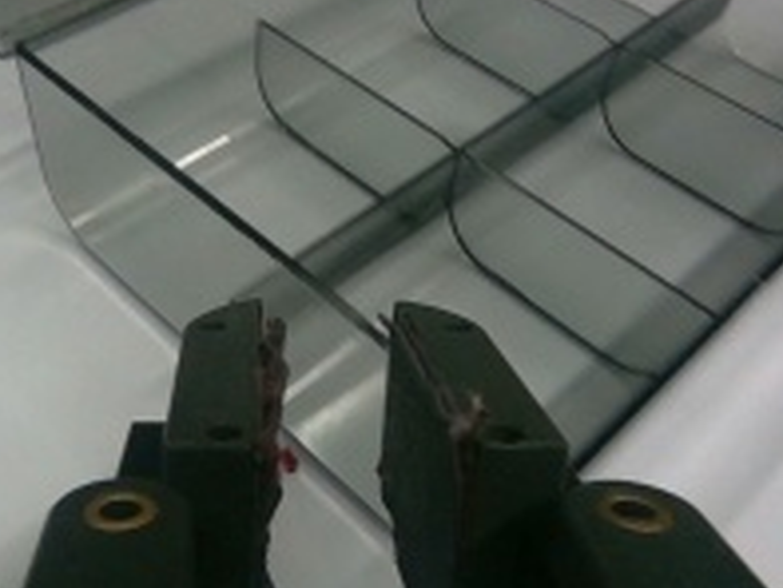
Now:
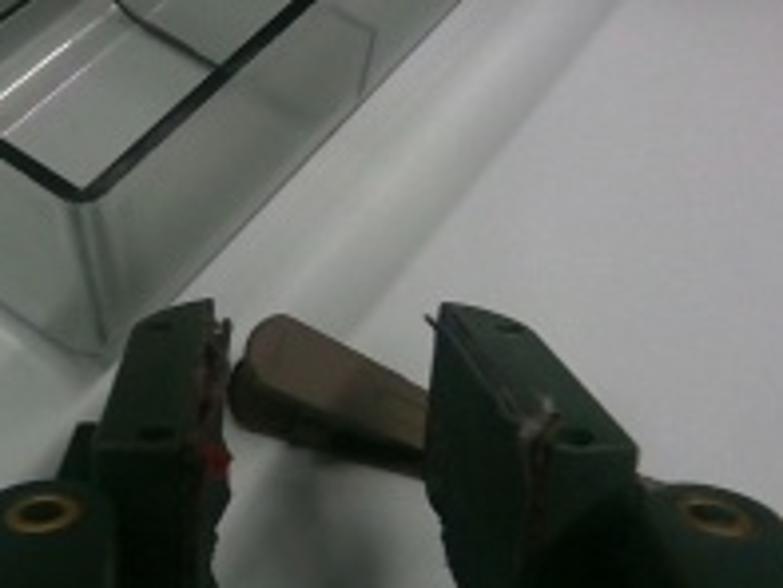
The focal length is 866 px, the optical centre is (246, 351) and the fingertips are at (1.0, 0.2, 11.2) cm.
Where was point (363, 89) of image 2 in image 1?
[694, 351]
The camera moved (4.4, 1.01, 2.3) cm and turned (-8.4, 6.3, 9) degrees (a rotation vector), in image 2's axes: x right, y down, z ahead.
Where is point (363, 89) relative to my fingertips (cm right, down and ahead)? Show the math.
Same point in image 1: (694, 351)
Lens distortion: small
With the camera's turn undone = (694, 351) rotated by (8.4, -6.3, -9) degrees = (571, 166)
Disparity in x = 571 - 363 = 208 px
Pixels from centre = 571 - 246 = 325 px
Depth = (focal length * move right - pixels from centre * move ahead) / disparity = (866 * 4.4 - 325 * 2.3) / 208 = (3810.4 - 747.5) / 208 = 3062.9 / 208 = 14.7 cm
Right of the camera = (x - centre x) * depth / focal length = (363 - 246) * 14.7 / 866 = 2.0 cm
Down from the camera = (y - centre y) * depth / focal length = (89 - 351) * 14.7 / 866 = -4.4 cm
From the fingertips = (right, down, depth) - fingertips = (2.0, -4.4, 14.7) - (1.0, 0.2, 11.2) = (1.0, -4.6, 3.5) cm
If I closed now, would that point be between the fingertips? no
